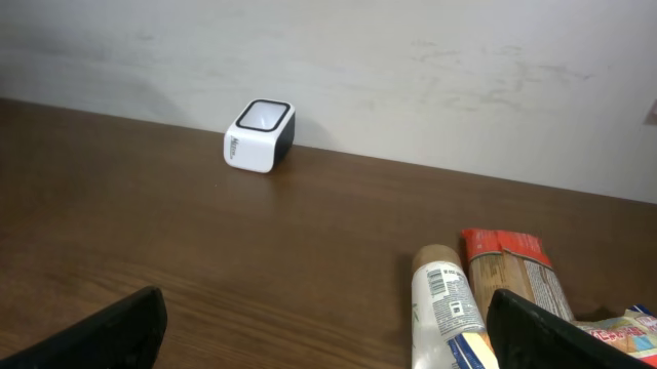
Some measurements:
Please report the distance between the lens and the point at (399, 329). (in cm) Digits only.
29.5
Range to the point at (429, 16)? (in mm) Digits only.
510
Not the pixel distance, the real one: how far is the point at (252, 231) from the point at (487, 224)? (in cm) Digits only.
31.5
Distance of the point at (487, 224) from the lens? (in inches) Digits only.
17.9
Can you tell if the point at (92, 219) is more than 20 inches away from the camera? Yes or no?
No
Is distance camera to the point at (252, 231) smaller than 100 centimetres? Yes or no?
Yes
